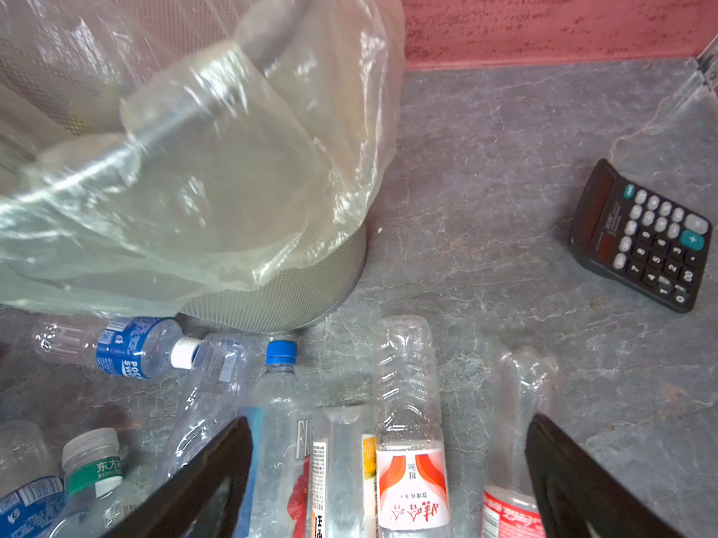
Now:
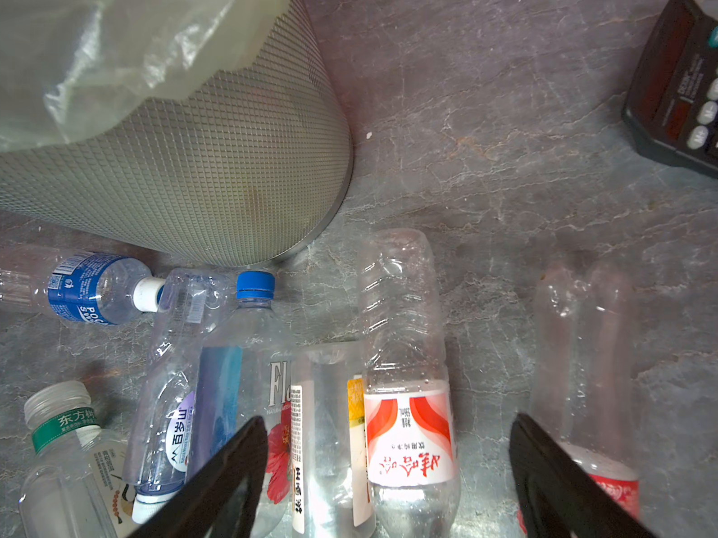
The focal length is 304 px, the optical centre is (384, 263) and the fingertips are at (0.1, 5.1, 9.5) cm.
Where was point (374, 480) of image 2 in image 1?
[385, 525]
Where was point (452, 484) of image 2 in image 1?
[447, 529]
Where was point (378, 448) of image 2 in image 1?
[389, 498]
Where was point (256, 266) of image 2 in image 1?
[280, 334]
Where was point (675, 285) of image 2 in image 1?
[610, 368]
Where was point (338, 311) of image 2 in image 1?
[349, 377]
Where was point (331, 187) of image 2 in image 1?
[350, 272]
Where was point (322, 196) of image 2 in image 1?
[343, 280]
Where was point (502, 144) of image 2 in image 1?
[484, 248]
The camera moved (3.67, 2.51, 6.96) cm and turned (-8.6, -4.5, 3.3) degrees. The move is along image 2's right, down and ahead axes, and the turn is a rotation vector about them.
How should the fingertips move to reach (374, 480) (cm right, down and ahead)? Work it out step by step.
Same point in image 1: (385, 525)
Lens distortion: small
Corrected for the turn = (385, 525) rotated by (8.6, 4.5, -3.3) degrees = (420, 454)
Disparity in x = 420 - 374 = 46 px
Pixels from centre = 420 - 384 = 36 px
Depth = (focal length * move right - pixels from centre * move ahead) / disparity = (304 * 3.67 - 36 * 6.96) / 46 = (1115.68 - 250.56) / 46 = 865.12 / 46 = 18.8 cm
Right of the camera ≈ -0.7 cm
Down from the camera ≈ 12.5 cm
Offset = (right, down, depth) - fingertips = (-0.7, 12.5, 18.8) - (0.1, 5.1, 9.5) = (-0.8, 7.4, 9.3) cm
If I closed now, would that point be between the fingertips? no
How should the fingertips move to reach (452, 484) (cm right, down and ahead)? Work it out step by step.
Same point in image 1: (447, 529)
Lens distortion: small, but non-square pixels can throw off triangulation
Depth by eye ≈ 18.7 cm
Right of the camera ≈ 4.2 cm
Down from the camera ≈ 12.7 cm
Offset = (right, down, depth) - fingertips = (4.2, 12.7, 18.7) - (0.1, 5.1, 9.5) = (4.1, 7.6, 9.2) cm
If I closed now, would that point be between the fingertips? no
